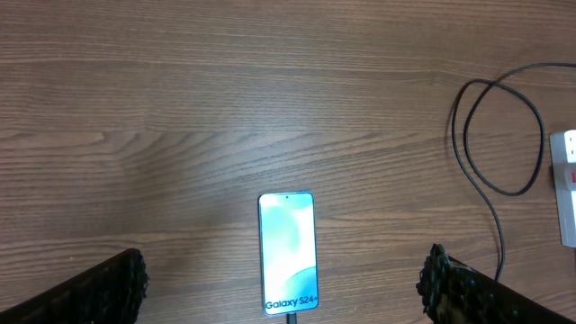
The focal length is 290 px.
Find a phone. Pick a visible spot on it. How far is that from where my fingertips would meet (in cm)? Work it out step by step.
Where the fingertips would meet: at (285, 266), depth ≈ 9.5 cm
Phone: at (283, 269), depth ≈ 38.7 cm
Ahead = object depth - fingertip depth = 38.7 - 9.5 = 29.2 cm
Right of the fingertips ≈ -0.6 cm
Down from the fingertips ≈ 10.8 cm
Straight-line distance = √(ahead² + right² + down²) = √(29.2² + (-0.6)² + 10.8²) = 31.1 cm
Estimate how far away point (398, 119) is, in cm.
45.5
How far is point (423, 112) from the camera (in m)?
0.467
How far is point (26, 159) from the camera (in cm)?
32.9
